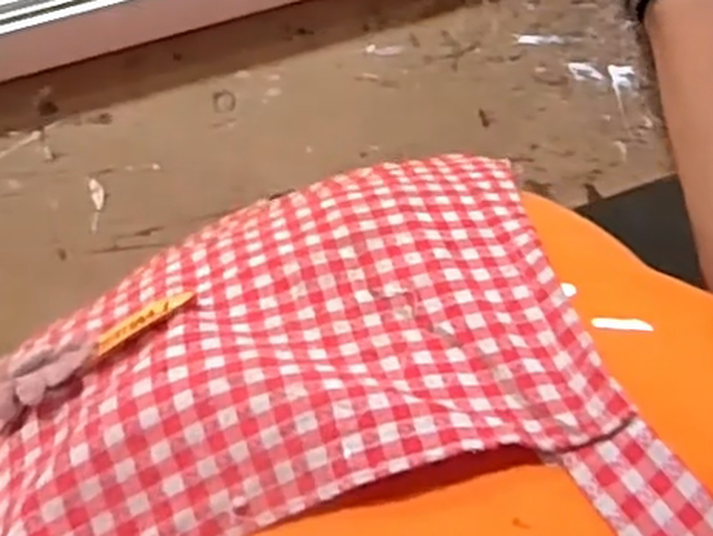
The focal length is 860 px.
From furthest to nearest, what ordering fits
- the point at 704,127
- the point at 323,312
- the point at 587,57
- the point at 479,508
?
the point at 587,57
the point at 704,127
the point at 323,312
the point at 479,508

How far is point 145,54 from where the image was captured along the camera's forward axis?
60.2 centimetres

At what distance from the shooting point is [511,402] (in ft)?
0.775

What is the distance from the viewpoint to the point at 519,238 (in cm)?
27.7

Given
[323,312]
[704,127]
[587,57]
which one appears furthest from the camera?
[587,57]

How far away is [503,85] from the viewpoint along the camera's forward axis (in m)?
0.602

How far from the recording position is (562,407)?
23.2cm

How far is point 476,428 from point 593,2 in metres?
0.456

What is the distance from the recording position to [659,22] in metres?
0.468

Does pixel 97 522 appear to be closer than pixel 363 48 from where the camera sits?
Yes

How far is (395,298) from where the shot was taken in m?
0.268

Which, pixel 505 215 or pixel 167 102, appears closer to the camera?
pixel 505 215

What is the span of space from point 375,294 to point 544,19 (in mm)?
399

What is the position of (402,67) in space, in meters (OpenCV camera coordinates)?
(0.033, -0.142, 0.599)

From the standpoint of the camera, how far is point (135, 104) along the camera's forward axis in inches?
23.90

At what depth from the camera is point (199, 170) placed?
0.608 metres

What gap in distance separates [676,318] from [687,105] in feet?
0.800

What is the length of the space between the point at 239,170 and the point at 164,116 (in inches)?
2.51

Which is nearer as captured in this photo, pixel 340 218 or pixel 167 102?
pixel 340 218

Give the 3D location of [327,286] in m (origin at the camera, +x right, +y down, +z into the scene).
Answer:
(-0.008, 0.005, 0.275)

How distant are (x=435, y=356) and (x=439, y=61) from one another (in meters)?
0.391

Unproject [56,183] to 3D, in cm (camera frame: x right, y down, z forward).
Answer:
(-20.3, -6.0, 61.3)

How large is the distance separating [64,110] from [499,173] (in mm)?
393
